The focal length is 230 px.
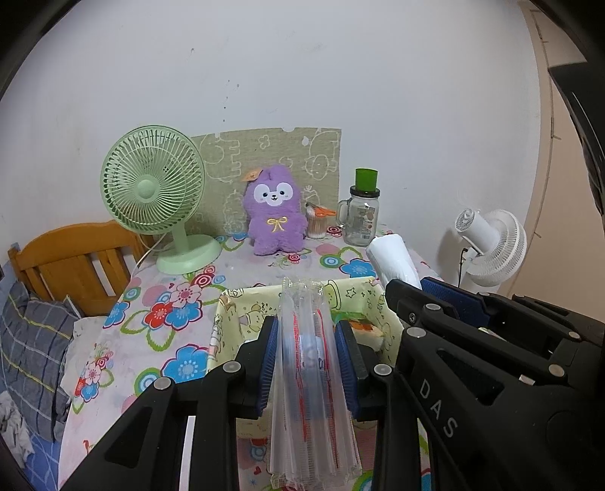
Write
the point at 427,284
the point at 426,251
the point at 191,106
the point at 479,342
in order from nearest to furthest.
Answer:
the point at 479,342 → the point at 427,284 → the point at 191,106 → the point at 426,251

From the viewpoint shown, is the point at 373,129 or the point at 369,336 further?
the point at 373,129

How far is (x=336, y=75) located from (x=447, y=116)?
1.289 ft

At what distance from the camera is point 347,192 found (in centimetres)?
63.4

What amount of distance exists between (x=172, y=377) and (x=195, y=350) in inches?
2.26

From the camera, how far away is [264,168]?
1.839 feet

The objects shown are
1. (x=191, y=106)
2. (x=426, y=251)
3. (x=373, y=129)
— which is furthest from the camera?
(x=426, y=251)

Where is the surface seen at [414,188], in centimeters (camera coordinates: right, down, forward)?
(35.0, -24.3, 66.0)

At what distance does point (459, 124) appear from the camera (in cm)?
55.7

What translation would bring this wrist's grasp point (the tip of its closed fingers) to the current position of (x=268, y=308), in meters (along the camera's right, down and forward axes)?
(-0.045, 0.020, 0.152)

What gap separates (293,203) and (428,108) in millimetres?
528

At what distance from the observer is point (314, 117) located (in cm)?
51.1

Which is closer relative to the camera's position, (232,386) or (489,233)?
(232,386)

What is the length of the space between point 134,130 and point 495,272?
3.195 feet

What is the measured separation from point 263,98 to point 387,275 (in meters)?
0.54

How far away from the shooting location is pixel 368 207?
20.28 inches

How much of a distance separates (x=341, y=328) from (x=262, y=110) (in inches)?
22.46

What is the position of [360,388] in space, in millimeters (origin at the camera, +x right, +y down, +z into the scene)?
(18, 39, 65)

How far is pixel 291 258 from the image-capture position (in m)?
0.52

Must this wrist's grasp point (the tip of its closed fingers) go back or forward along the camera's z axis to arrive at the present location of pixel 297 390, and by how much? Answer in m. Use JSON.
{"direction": "back", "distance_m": 0.041}

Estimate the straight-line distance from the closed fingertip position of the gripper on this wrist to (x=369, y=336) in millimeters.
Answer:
138

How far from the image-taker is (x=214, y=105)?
0.45 meters

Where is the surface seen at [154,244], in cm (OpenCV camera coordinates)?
(-44.5, -5.9, 58.5)

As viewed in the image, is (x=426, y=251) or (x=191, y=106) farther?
(x=426, y=251)

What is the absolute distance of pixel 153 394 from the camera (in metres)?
0.06

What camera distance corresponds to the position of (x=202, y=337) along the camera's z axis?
0.32 meters

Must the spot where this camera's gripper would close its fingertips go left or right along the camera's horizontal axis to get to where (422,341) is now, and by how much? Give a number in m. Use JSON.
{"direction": "right", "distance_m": 0.040}
